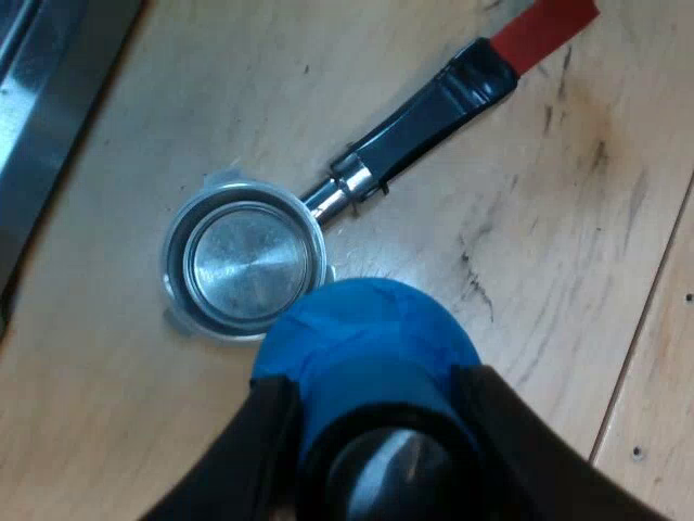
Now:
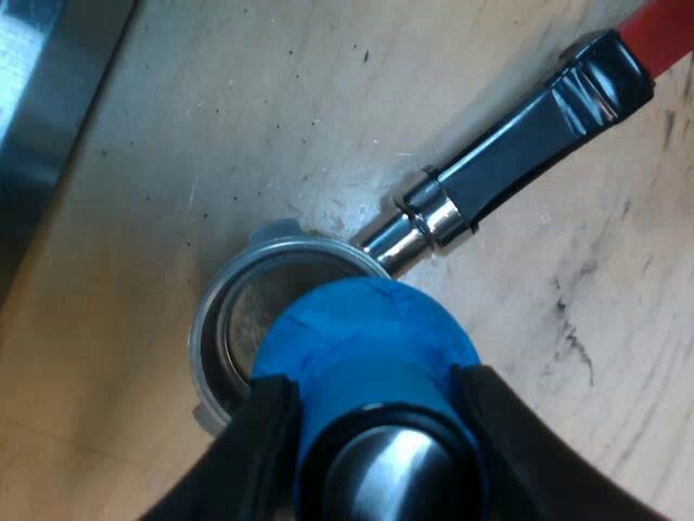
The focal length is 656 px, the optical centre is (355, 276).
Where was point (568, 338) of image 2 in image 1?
[472, 283]
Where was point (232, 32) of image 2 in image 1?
[204, 53]
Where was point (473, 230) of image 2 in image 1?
[384, 191]
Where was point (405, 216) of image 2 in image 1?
[332, 180]
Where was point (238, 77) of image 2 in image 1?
[208, 85]
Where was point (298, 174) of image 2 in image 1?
[254, 155]
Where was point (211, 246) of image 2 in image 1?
hidden
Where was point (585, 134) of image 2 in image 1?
[465, 114]
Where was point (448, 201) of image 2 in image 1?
[363, 167]
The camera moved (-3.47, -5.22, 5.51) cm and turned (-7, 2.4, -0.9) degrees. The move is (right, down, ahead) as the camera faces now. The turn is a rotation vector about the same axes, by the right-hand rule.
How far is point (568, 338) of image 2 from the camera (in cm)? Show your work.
Same point in image 1: (472, 283)
Lens distortion: small
Corrected for the turn = (472, 283) rotated by (7, -2.4, 0.9) degrees = (445, 204)
Parallax in y = 204 - 338 = -134 px
Pixels from centre = 204 - 276 = -72 px
Depth = (focal length · move down - pixels from centre · move ahead) / parallax = (656 · (-5.22) - (-72) · 5.51) / (-134) = (-3424.32 - (-396.72)) / (-134) = -3027.6 / (-134) = 22.6 cm
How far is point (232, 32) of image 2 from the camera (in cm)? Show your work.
Same point in image 1: (204, 53)
Lens distortion: small
Corrected for the turn = (204, 53) rotated by (7, -2.4, 0.9) degrees = (170, -47)
Parallax in y = -47 - 32 = -79 px
Pixels from centre = -47 - 276 = -323 px
Depth = (focal length · move down - pixels from centre · move ahead) / parallax = (656 · (-5.22) - (-323) · 5.51) / (-79) = (-3424.32 - (-1779.73)) / (-79) = -1644.59 / (-79) = 20.8 cm
